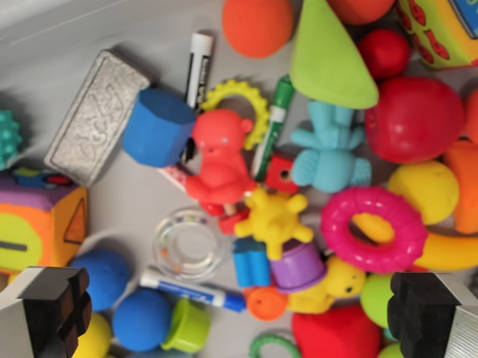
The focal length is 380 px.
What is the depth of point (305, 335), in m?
0.42
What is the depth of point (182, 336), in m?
0.40
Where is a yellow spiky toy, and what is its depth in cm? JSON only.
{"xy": [272, 223], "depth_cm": 35.3}
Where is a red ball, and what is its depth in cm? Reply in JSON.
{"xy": [415, 121], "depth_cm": 30.5}
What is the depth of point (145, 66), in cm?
35.8
